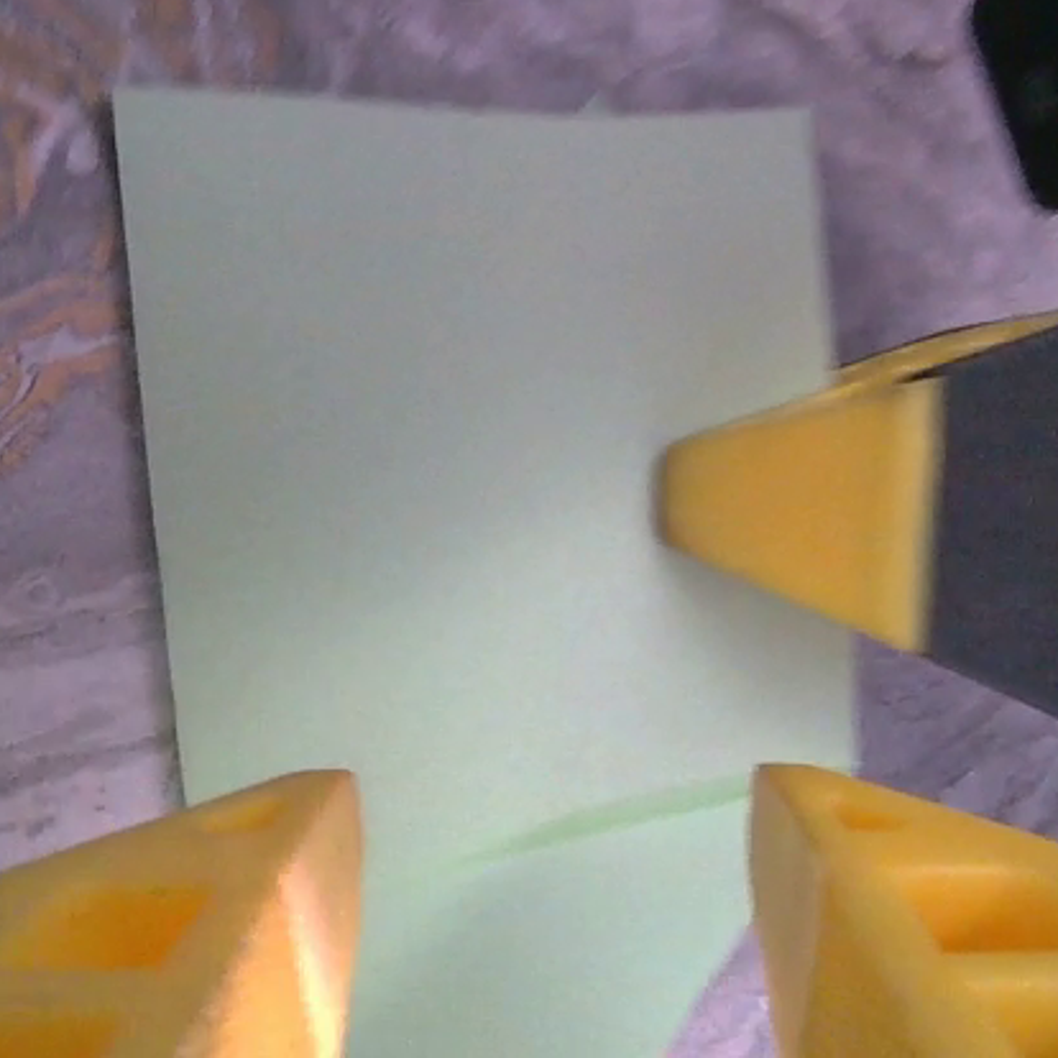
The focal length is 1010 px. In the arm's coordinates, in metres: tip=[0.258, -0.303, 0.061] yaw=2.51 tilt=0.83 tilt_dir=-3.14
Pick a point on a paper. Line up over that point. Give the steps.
Paper: at (435, 330)
Going straight down, the gripper lands at: (299, 717)
Gap right in the picture ≈ 0.021 m
Gap up in the picture ≈ 0.051 m
Picture right, in the arm's axes = (cos(yaw), sin(yaw)) = (cos(2.51), sin(2.51)) = (-0.807, 0.590)
Picture up, in the arm's axes = (-sin(yaw), cos(yaw)) = (-0.590, -0.807)
Move = gap right * picture right + gap up * picture up = 0.021 * (-0.807, 0.590) + 0.051 * (-0.590, -0.807) = (-0.047, -0.029) m
Goal = tip + move = (0.258, -0.303) + (-0.047, -0.029) = (0.211, -0.332) m
Length of the move = sqrt((-0.047)^2 + (-0.029)^2) = 0.055 m
Lined up before moving (within 0.02 m)? 0.055 >= 0.02, so no
